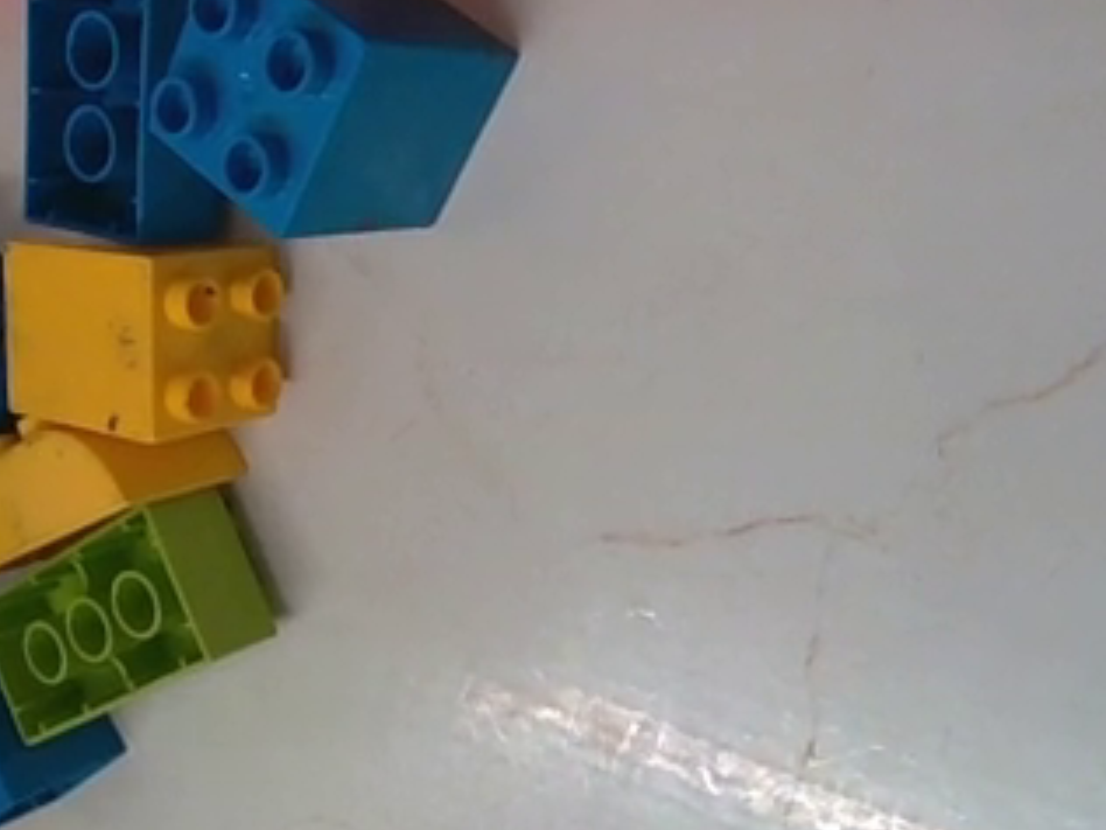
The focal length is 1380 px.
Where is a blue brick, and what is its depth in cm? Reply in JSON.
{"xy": [330, 92], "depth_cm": 18.8}
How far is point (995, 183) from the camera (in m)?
0.173
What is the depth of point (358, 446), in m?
0.245
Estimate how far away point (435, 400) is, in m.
0.233
